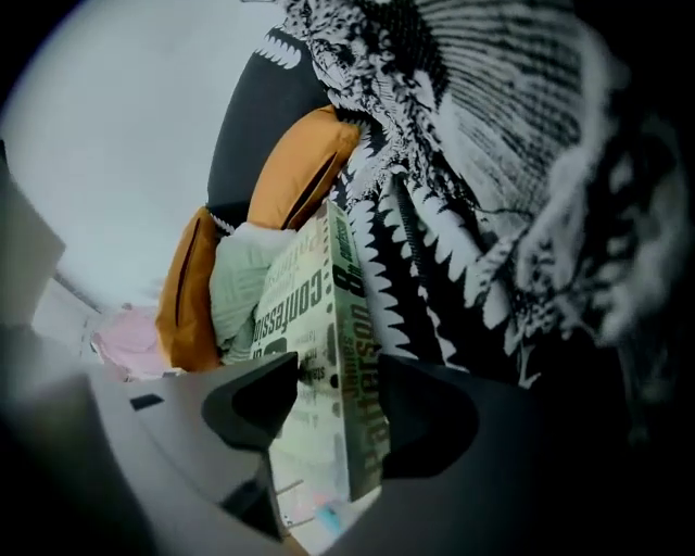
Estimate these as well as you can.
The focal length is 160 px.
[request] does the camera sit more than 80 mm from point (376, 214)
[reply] Yes
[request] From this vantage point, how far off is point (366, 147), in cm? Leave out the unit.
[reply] 18.1
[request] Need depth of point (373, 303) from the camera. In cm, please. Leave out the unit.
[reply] 14.9
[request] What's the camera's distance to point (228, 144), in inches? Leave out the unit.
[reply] 11.7
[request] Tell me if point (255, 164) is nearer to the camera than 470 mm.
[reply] Yes
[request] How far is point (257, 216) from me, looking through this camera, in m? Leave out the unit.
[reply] 0.307
